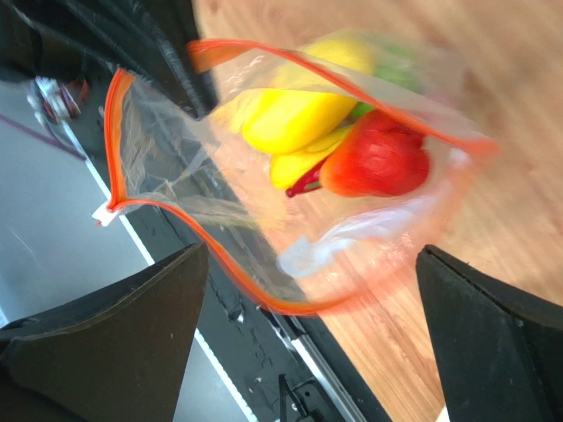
Which would the camera see as farther away: the surface at (516, 131) or the surface at (231, 377)? Answer in a sentence. Answer: Of the two, the surface at (516, 131) and the surface at (231, 377), the farther is the surface at (231, 377).
Would you say the surface at (139, 242) lies more than 34cm from where the camera is? Return a boolean. Answer: True
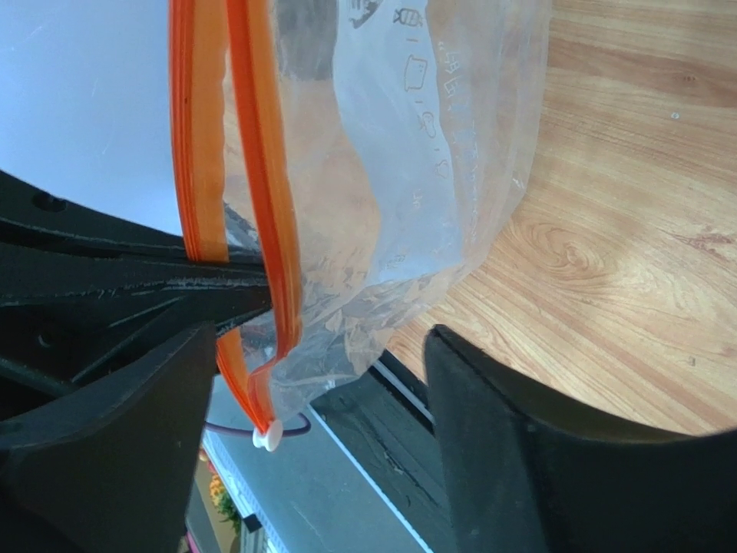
Which would the camera see as farther away: the surface at (378, 461) or the surface at (37, 119)? Answer in a sentence. Answer: Of the two, the surface at (378, 461) and the surface at (37, 119), the farther is the surface at (37, 119).
Would you say the surface at (396, 455) lies more than 27cm from where the camera is? Return a boolean. Answer: True
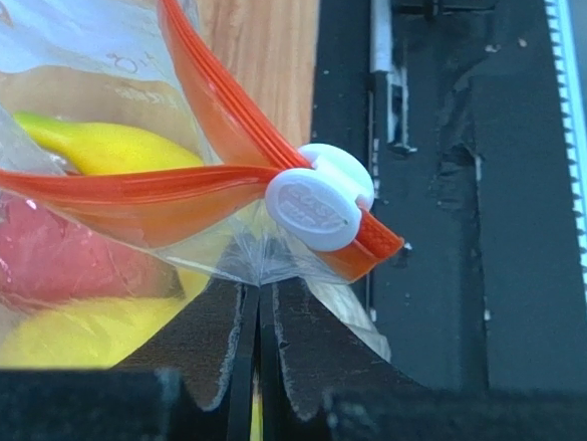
Which would the camera see as farther away: the surface at (329, 119) or the surface at (230, 254)? Answer in a sentence. Answer: Of the two, the surface at (329, 119) and the surface at (230, 254), the farther is the surface at (329, 119).
Would you say the surface at (161, 335) lies more than 20cm from where the camera is? Return a boolean. Answer: False
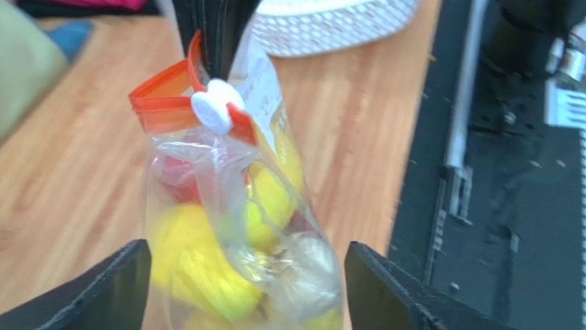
Which would the camera see as farther away: the surface at (433, 296) or the surface at (432, 138)? Answer in a sentence. Answer: Of the two, the surface at (433, 296) and the surface at (432, 138), the farther is the surface at (432, 138).
Would you say the surface at (64, 102) lies more than 30cm from where the camera is? Return a boolean. Answer: True
